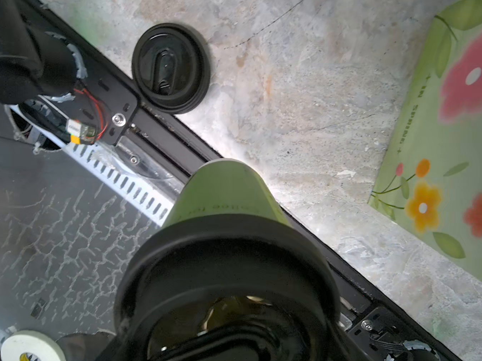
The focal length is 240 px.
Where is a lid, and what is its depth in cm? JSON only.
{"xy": [171, 67], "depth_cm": 26.7}
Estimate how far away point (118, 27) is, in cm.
28.3
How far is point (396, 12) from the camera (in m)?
0.263
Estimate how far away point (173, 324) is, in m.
0.080
